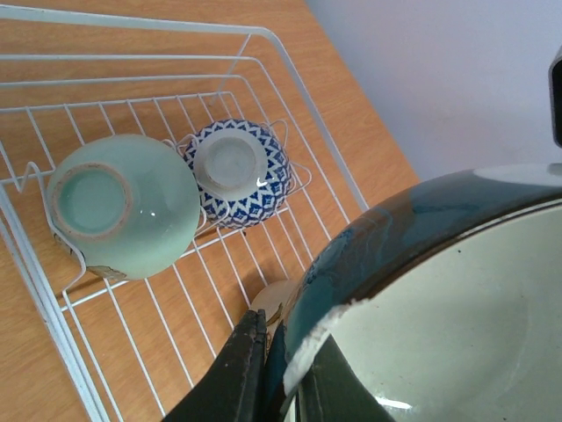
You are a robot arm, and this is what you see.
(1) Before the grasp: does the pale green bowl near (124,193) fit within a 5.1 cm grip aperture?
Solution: No
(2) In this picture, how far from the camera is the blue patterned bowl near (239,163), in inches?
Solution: Roughly 12 in.
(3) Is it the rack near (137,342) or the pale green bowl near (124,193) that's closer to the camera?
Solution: The pale green bowl is in front.
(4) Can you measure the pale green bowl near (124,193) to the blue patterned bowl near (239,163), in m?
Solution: Somewhere around 0.11 m.
